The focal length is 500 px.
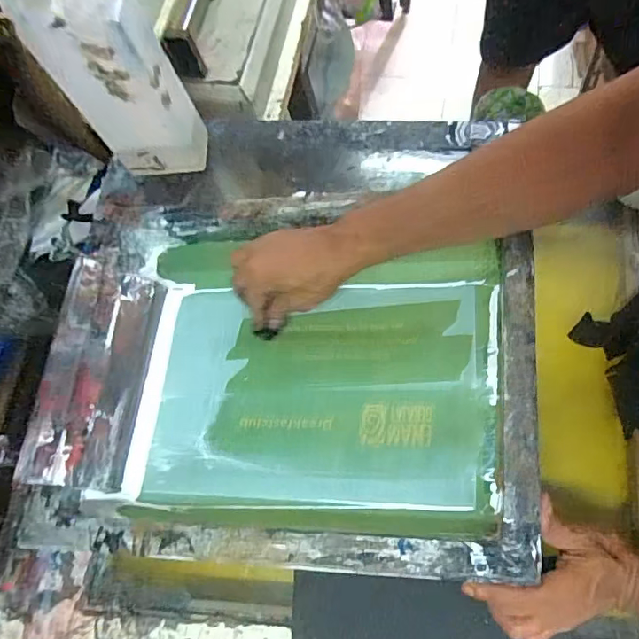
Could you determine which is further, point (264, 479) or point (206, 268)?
point (206, 268)

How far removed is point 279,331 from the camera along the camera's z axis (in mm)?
529

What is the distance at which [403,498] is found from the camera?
423mm

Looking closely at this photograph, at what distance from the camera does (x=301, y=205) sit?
0.531 metres

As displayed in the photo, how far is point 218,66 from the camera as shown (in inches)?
28.74

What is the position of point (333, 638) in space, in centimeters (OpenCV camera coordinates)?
(1.4, 29.1, 43.7)

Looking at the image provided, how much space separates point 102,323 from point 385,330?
0.908ft

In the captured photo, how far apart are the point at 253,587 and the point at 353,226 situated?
0.347 meters

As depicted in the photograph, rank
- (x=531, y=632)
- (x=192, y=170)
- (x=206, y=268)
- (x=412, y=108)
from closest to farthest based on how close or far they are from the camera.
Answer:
1. (x=531, y=632)
2. (x=206, y=268)
3. (x=192, y=170)
4. (x=412, y=108)

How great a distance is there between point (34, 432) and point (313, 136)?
44.1 centimetres

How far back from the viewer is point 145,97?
0.564 metres

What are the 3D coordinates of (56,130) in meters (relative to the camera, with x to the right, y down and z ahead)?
(-0.355, -0.256, 0.790)

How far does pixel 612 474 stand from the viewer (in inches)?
18.83

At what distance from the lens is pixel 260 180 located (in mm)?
653

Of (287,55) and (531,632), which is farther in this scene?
(287,55)

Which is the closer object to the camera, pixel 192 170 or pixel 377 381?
pixel 377 381

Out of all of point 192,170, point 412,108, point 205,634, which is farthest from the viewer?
point 412,108

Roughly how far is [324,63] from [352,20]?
6.96 inches

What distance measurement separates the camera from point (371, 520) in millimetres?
424

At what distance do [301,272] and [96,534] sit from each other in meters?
0.289

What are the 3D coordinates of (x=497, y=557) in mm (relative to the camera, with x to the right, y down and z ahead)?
(135, 181, 349)

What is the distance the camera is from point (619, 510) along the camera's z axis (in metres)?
0.457

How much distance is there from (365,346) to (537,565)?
0.246m
